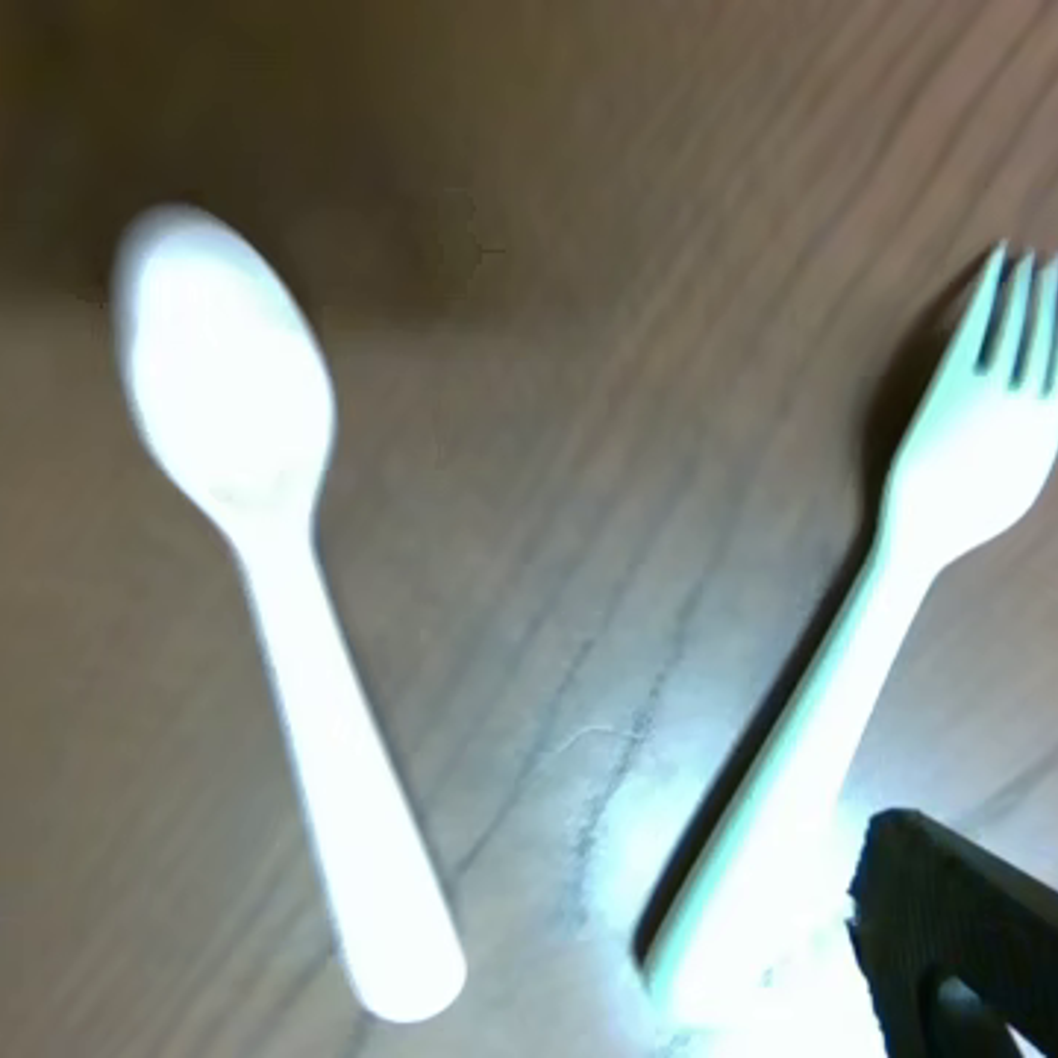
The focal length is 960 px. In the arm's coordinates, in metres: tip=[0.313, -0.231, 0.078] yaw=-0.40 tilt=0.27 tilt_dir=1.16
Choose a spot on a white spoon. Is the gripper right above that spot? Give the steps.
White spoon: at (221, 362)
Spot straight below the gripper: (412, 635)
Gap right in the picture ≈ -0.034 m
Gap up in the picture ≈ 0.051 m
Picture right, in the arm's axes = (cos(yaw), sin(yaw)) = (cos(-0.40), sin(-0.40)) = (0.921, -0.389)
Picture up, in the arm's axes = (-sin(yaw), cos(yaw)) = (0.389, 0.921)
Move = gap right × picture right + gap up × picture up = -0.034 × (0.921, -0.389) + 0.051 × (0.389, 0.921) = (-0.011, 0.060) m
Goal = tip + move = (0.313, -0.231) + (-0.011, 0.060) = (0.302, -0.171) m
Distance to move = √((-0.011)² + 0.060²) = 0.061 m
Lined up (within 0.02 m)? 0.061 ≥ 0.02, so no
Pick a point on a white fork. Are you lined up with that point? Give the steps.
White fork: at (980, 445)
Spot straight below the gripper: (412, 635)
Gap right in the picture ≈ 0.098 m
Gap up in the picture ≈ 0.037 m
Picture right, in the arm's axes = (cos(yaw), sin(yaw)) = (cos(-0.40), sin(-0.40)) = (0.921, -0.389)
Picture up, in the arm's axes = (-sin(yaw), cos(yaw)) = (0.389, 0.921)
Move = gap right × picture right + gap up × picture up = 0.098 × (0.921, -0.389) + 0.037 × (0.389, 0.921) = (0.105, -0.004) m
Goal = tip + move = (0.313, -0.231) + (0.105, -0.004) = (0.418, -0.235) m
Distance to move = √(0.105² + (-0.004)²) = 0.105 m
Lined up (within 0.02 m)? 0.105 ≥ 0.02, so no
